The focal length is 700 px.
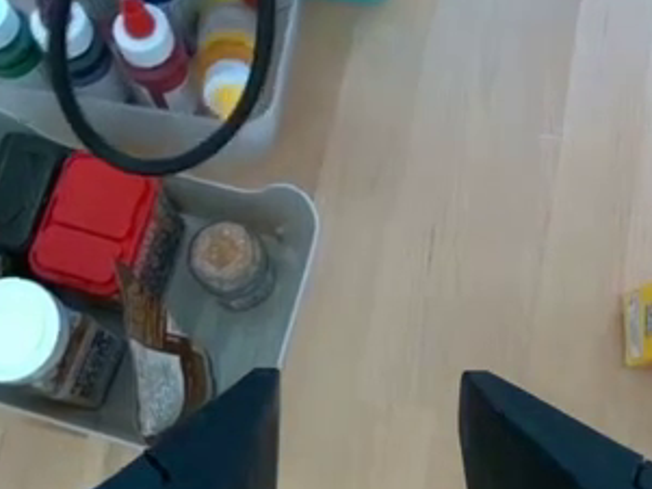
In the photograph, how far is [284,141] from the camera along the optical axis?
17.08 inches

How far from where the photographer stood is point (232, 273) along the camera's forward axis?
13.82 inches

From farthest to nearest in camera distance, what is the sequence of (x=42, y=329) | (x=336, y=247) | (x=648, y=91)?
(x=648, y=91), (x=336, y=247), (x=42, y=329)

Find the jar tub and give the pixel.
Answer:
(278, 304)

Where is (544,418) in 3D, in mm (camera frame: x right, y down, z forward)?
(27, 21, 86)

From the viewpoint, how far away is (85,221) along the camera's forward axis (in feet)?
1.080

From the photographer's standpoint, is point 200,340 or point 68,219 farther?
point 200,340

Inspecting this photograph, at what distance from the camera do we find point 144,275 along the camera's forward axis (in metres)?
0.349

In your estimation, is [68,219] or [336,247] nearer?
[68,219]

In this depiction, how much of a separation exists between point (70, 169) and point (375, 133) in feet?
0.614

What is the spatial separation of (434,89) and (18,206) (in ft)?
0.840

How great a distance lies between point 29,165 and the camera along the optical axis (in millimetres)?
336

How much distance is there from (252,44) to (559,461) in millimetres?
362

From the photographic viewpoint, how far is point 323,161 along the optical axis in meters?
0.431

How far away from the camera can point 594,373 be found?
399 mm

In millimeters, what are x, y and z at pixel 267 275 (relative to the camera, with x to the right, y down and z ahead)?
(-31, 17, 372)

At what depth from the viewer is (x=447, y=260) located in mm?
416

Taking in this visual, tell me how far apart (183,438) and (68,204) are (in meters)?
0.278
